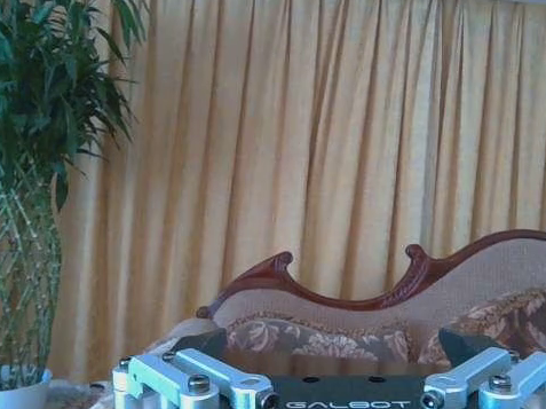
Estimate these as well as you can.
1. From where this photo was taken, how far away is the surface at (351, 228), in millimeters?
2439 millimeters.
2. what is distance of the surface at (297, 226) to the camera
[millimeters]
2411 millimeters.
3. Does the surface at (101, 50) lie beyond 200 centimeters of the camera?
Yes.
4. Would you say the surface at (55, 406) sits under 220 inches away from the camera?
Yes.
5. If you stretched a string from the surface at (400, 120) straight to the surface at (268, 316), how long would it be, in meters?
1.373 meters.
